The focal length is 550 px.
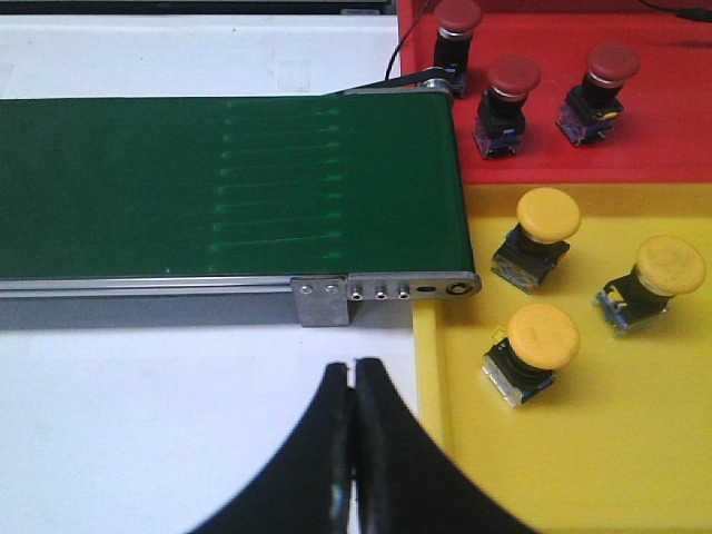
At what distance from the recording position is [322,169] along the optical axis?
366 mm

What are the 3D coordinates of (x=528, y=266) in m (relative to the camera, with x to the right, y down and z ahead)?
(0.119, 0.008, 0.370)

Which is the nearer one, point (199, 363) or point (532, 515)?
point (532, 515)

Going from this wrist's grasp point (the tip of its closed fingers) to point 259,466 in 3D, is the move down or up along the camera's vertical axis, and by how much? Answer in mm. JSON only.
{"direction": "down", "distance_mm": 99}

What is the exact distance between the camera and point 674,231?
0.418m

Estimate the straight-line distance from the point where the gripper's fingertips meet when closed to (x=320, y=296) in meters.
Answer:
0.226

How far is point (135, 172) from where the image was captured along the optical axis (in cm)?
36.5

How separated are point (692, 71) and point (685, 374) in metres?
0.298

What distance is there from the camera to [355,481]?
0.320 ft

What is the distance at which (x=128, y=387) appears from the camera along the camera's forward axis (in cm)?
36.5

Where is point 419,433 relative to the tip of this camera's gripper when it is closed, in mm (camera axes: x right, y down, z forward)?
(7, -5, -32)

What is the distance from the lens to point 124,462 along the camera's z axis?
34.1 cm

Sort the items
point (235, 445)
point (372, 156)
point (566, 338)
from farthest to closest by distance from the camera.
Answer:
1. point (372, 156)
2. point (235, 445)
3. point (566, 338)

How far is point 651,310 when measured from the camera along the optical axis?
34.7cm

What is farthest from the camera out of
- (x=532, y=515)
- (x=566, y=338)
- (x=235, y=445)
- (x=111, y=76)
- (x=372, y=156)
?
(x=111, y=76)

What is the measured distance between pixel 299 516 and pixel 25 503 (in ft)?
1.146

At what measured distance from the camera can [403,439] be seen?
0.082 meters

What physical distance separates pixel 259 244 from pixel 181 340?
0.328ft

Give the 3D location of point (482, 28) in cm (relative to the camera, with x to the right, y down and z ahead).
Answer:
(12.7, -22.1, 54.1)

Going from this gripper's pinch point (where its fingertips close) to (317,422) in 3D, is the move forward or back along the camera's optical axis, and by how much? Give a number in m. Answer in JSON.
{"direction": "back", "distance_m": 0.030}

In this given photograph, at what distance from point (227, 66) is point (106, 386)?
0.312 metres

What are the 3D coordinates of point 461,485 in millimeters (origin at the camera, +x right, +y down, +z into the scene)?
(14, 30, 70)

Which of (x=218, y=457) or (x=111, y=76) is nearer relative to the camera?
(x=218, y=457)

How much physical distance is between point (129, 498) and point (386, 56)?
422mm

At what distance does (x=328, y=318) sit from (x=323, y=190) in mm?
87

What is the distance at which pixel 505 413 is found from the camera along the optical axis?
1.151 ft
